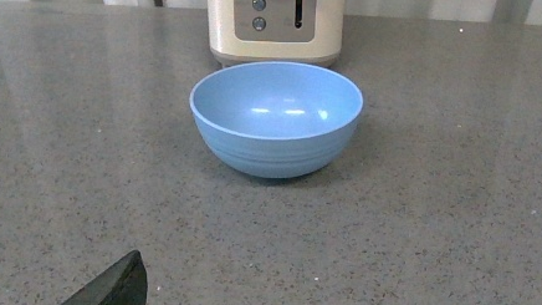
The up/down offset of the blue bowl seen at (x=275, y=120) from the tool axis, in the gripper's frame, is 12 cm down.
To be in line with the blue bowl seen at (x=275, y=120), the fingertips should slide 3 cm to the left.
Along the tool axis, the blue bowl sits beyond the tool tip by 33 cm.
